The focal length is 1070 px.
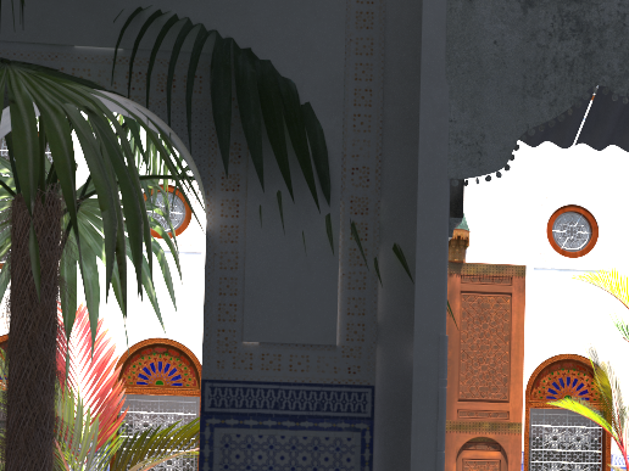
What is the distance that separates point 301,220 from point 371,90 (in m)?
0.41

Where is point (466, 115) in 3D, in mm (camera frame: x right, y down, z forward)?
(378, -292, 2798)

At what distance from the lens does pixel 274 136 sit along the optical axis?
294 centimetres

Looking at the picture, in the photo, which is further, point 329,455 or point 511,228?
point 511,228

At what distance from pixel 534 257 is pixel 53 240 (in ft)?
17.0

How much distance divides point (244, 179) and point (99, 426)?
3823 mm

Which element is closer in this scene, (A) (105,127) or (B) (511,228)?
(A) (105,127)

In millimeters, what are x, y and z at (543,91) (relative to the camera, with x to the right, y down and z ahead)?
(573, -350, 2832)

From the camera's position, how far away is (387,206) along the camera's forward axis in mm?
3037

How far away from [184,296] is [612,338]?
3099mm

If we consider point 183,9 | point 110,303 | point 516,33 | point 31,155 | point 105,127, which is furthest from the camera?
point 110,303

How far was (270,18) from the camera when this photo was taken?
10.2ft

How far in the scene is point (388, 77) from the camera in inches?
123

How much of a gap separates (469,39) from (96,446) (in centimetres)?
429

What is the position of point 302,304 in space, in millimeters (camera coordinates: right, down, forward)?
(-32, 187, 2932)

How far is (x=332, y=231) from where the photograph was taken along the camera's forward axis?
2.98 m

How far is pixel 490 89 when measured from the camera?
281 centimetres

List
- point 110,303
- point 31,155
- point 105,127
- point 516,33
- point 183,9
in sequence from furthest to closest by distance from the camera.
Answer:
point 110,303 → point 183,9 → point 516,33 → point 105,127 → point 31,155

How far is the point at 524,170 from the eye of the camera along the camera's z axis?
8.03m

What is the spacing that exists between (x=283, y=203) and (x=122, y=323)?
15.4ft

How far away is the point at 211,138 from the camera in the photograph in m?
3.02

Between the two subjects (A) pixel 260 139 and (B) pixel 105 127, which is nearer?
(B) pixel 105 127

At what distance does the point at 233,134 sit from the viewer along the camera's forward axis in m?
3.02
